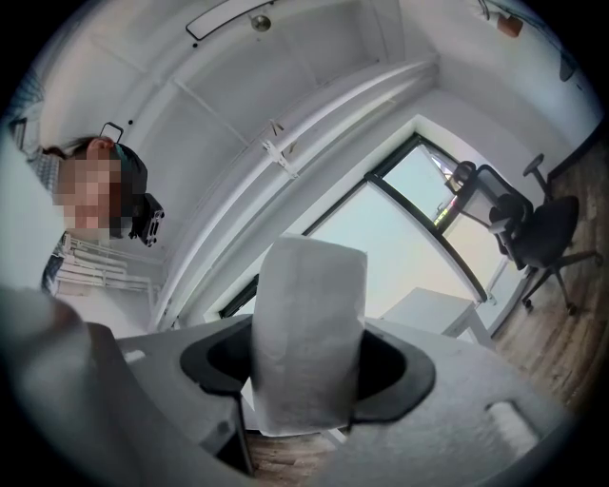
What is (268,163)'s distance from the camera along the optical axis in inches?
35.40

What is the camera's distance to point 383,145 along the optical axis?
1105 mm

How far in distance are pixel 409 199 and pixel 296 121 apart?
4.338 feet

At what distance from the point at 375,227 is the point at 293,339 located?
1.426m

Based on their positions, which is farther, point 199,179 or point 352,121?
point 199,179

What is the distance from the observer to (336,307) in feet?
0.258

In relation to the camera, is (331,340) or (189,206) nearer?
(331,340)

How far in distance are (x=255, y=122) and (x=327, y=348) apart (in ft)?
7.148

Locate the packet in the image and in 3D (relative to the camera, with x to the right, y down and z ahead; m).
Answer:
(309,333), at (0.002, 0.052, 0.075)

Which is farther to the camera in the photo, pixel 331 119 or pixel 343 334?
pixel 331 119

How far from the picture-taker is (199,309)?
5.209 ft

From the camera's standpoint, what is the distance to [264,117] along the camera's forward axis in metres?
1.431

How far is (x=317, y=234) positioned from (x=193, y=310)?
204.7 centimetres

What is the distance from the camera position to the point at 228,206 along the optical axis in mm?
960

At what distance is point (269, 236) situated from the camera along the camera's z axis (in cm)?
132.7

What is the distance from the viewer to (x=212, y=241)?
114.3 centimetres

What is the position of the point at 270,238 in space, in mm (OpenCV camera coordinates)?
(-333, -48, 1316)

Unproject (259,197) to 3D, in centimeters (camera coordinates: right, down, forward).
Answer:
(-36.8, -36.0, 106.6)
